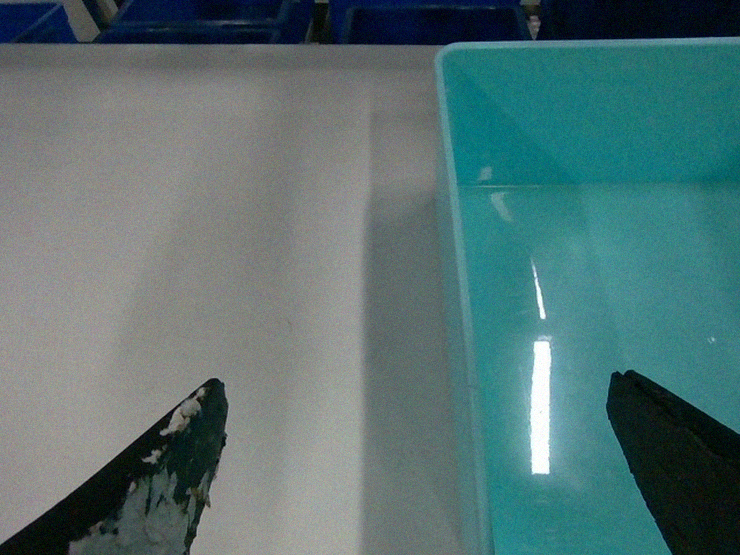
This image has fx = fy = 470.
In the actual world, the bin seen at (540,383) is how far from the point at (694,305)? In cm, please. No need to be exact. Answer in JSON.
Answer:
{"answer_cm": 11}
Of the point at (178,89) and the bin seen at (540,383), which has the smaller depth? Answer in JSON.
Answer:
{"answer": "bin seen at (540,383)"}
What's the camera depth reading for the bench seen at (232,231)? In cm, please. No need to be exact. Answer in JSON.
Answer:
{"answer_cm": 30}
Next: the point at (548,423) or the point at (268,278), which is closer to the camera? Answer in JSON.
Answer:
{"answer": "point at (548,423)"}
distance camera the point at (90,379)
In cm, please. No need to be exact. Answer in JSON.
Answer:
{"answer_cm": 25}
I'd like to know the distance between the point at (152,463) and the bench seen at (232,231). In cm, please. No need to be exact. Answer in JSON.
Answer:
{"answer_cm": 25}
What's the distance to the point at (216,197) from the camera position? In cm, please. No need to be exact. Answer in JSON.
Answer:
{"answer_cm": 32}
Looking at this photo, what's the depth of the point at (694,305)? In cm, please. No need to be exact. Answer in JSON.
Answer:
{"answer_cm": 27}
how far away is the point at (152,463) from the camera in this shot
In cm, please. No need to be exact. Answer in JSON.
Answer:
{"answer_cm": 7}
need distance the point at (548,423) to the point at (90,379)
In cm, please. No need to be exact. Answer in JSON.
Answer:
{"answer_cm": 25}
